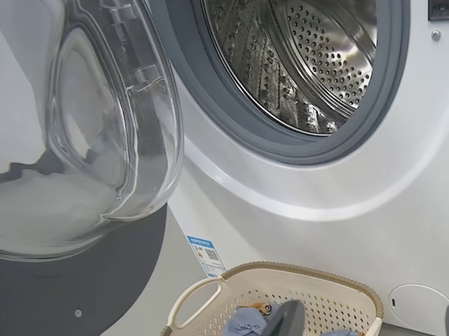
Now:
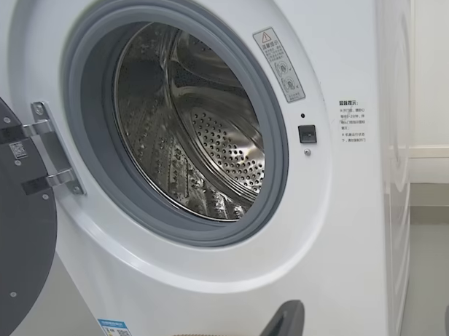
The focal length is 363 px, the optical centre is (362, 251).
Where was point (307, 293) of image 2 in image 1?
[408, 229]
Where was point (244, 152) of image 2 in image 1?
[343, 56]
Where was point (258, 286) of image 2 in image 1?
[352, 215]
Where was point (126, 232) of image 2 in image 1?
[212, 143]
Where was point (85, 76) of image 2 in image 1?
out of view
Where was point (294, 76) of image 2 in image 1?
out of view
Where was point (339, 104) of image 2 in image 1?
out of view
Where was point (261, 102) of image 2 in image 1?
out of view
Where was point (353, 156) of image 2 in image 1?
out of view
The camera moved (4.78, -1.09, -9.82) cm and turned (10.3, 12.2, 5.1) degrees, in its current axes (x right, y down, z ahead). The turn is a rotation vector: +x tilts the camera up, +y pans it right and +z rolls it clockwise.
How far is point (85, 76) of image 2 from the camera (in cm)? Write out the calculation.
In image 1: out of view, so can't triangulate
Depth ≈ 46.0 cm
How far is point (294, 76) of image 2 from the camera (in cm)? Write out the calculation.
In image 1: out of view, so can't triangulate
Depth ≈ 41.1 cm
